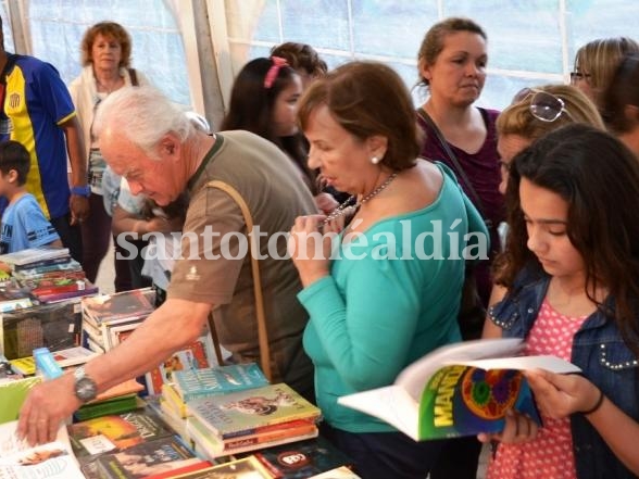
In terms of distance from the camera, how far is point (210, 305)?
2.09 m

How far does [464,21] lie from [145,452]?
206cm

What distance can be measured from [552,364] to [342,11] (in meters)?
4.44

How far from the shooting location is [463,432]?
61.9 inches

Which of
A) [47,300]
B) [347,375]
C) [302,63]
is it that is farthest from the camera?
[302,63]

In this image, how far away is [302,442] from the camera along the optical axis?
1972mm

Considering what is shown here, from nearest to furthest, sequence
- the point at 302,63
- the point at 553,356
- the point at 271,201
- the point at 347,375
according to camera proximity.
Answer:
the point at 553,356, the point at 347,375, the point at 271,201, the point at 302,63

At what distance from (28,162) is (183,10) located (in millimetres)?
3271

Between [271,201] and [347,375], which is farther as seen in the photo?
[271,201]

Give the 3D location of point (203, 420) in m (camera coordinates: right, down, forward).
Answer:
(-0.25, 0.39, 1.96)

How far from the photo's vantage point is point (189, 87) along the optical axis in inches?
295

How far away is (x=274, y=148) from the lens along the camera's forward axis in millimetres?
2365

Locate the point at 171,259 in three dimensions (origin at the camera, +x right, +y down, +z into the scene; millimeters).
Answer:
(-641, 85, 3913)

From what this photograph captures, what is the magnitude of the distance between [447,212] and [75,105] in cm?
392

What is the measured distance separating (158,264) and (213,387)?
2006 millimetres

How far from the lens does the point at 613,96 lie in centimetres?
262

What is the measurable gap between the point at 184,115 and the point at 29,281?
1.25m

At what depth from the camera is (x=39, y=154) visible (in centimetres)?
472

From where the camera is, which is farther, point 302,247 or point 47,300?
point 47,300

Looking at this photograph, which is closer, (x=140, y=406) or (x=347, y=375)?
(x=347, y=375)

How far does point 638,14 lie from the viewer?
3.70 m

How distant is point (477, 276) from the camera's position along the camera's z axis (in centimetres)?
279

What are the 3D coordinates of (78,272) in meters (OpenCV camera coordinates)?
(-0.85, 0.12, 3.21)
